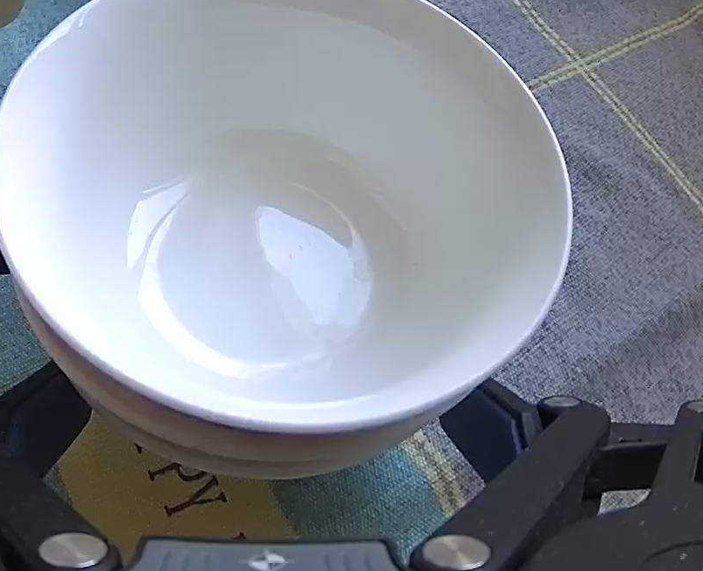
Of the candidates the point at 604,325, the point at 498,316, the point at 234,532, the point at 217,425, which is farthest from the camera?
the point at 604,325

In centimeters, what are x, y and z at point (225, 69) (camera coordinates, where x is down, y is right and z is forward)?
(-4.8, -2.7, 13.6)

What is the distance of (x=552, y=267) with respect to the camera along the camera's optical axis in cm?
10.8

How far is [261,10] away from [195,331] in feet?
0.233

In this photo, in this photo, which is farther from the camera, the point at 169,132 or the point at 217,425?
the point at 169,132

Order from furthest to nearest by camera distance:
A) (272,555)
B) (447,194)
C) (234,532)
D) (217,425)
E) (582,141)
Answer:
(582,141)
(234,532)
(447,194)
(217,425)
(272,555)

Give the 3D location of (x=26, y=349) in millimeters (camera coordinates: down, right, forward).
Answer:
(21, -98, 180)

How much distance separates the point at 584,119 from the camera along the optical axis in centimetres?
25.3

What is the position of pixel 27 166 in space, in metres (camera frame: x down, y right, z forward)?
(-0.020, -0.056, 0.102)

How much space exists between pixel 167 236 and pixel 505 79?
0.077 m

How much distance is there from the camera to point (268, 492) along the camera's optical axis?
176 millimetres

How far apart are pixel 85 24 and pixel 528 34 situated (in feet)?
0.706

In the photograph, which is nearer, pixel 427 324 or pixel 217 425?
pixel 217 425

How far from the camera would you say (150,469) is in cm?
17.3

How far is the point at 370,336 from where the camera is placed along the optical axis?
0.127 m

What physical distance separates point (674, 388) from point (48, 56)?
21.4 centimetres

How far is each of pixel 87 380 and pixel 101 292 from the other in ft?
0.103

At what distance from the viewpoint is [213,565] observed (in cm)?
5.5

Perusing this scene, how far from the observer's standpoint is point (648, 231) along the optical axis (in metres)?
0.233

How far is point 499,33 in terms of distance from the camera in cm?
26.9

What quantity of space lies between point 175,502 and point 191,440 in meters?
0.093

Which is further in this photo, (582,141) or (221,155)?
(582,141)

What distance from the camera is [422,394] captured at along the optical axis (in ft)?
0.300
